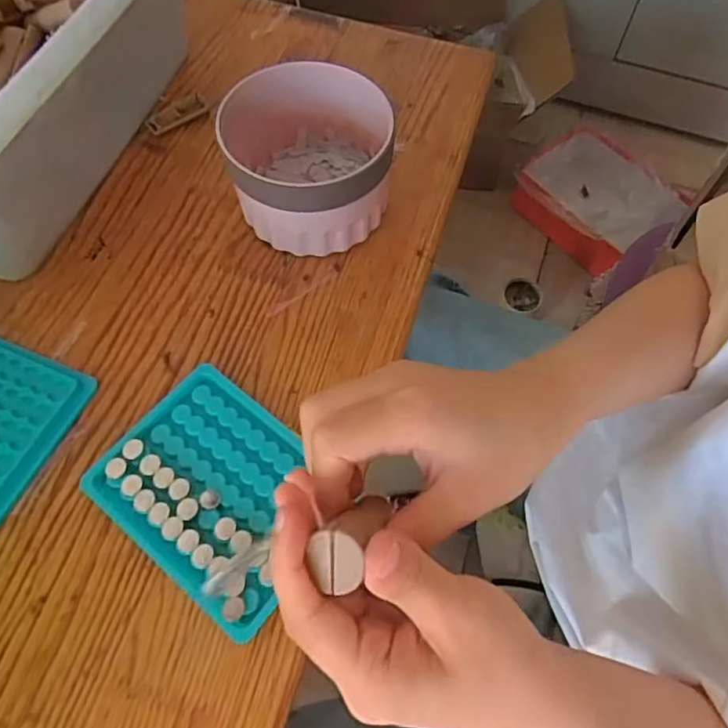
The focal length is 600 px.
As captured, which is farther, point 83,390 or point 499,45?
point 499,45

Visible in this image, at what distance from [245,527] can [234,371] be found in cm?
9.7

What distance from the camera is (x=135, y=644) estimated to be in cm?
33.8

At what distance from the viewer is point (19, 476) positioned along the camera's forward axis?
14.45 inches

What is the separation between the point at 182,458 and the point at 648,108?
3.743ft

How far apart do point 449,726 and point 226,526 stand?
16.5 centimetres

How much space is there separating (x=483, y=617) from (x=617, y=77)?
112.3 cm

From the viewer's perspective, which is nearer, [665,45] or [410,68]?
[410,68]

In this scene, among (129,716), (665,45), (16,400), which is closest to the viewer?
(129,716)

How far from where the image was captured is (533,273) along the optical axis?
1.047 m

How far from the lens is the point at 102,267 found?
1.405 feet

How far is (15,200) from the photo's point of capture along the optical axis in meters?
0.390

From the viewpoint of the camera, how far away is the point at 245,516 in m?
0.356

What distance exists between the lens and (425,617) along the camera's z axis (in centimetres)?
22.2

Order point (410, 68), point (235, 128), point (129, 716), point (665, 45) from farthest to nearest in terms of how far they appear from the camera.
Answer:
point (665, 45) → point (410, 68) → point (235, 128) → point (129, 716)

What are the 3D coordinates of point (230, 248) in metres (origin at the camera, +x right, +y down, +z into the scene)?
(-0.095, -0.085, 0.436)

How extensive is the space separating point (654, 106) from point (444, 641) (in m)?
1.195

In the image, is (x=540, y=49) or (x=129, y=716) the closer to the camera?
(x=129, y=716)

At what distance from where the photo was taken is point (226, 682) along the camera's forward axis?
330mm

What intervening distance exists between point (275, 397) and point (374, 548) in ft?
0.623

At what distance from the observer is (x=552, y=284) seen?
3.307 feet

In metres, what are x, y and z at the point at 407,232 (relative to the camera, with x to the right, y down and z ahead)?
(0.033, -0.099, 0.435)

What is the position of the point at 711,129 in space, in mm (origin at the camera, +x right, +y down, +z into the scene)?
(709, -476, 1107)
